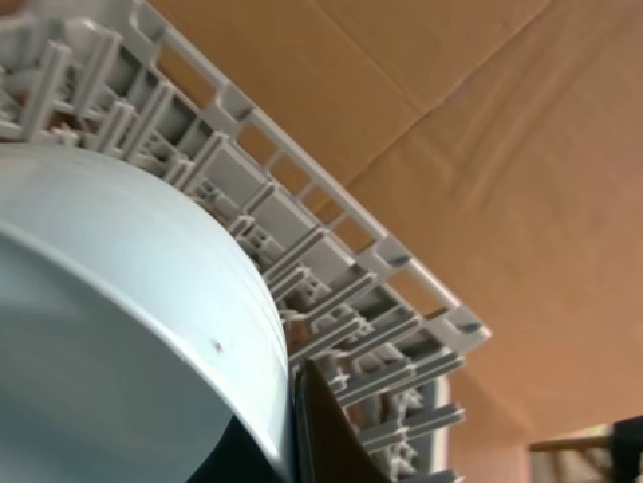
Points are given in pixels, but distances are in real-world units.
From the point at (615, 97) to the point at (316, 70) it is 10.0 inches.
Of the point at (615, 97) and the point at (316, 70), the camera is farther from the point at (316, 70).
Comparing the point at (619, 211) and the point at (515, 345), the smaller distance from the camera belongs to the point at (619, 211).
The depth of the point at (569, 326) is 19.1 inches.
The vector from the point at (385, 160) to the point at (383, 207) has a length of 2.1 inches.
